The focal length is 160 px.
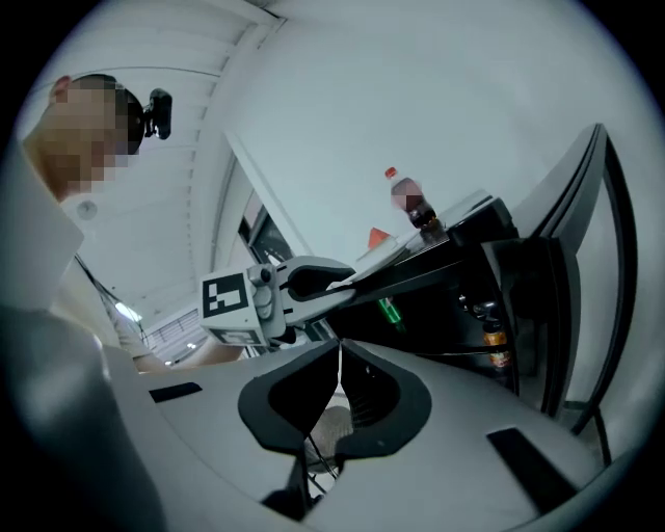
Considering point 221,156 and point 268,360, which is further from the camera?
point 221,156

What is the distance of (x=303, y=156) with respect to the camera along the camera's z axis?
2.064ft

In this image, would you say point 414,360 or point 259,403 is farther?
point 414,360

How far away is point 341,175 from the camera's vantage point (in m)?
0.578

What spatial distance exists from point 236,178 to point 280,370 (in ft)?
6.064

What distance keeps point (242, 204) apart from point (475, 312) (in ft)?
5.889

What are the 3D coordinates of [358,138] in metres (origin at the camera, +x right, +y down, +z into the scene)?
(0.075, -0.473, 0.487)

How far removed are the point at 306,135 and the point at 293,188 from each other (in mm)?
259

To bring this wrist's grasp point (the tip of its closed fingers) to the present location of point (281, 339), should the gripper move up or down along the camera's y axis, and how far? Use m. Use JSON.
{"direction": "down", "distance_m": 0.038}

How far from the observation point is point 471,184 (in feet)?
1.187

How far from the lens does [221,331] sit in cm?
13.6

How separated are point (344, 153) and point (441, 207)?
41.1 cm

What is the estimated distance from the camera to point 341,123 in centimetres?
49.1

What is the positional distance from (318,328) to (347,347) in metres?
1.699

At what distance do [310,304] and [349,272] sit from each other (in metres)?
0.070

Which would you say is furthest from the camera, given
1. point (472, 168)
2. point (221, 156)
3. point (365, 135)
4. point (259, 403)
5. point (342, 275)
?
point (221, 156)

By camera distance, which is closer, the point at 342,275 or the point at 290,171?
the point at 342,275

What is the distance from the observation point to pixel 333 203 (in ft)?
2.114

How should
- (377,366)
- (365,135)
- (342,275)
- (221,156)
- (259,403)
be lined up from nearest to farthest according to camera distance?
(259,403)
(377,366)
(342,275)
(365,135)
(221,156)

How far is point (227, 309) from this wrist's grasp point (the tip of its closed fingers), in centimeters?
11.7

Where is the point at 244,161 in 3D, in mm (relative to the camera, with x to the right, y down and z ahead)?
(-627, -696, 839)

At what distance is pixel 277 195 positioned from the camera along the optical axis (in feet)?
2.606

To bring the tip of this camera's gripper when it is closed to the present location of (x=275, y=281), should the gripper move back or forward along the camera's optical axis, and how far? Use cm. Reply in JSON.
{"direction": "forward", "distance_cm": 9.5}

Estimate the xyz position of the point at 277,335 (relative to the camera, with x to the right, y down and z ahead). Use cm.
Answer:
(-7.0, 8.0, 16.5)

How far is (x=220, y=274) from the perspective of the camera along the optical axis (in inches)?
6.48

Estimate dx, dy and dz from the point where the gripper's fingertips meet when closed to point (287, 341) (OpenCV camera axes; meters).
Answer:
(-0.060, 0.045, 0.080)

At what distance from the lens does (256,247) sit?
62.62 inches
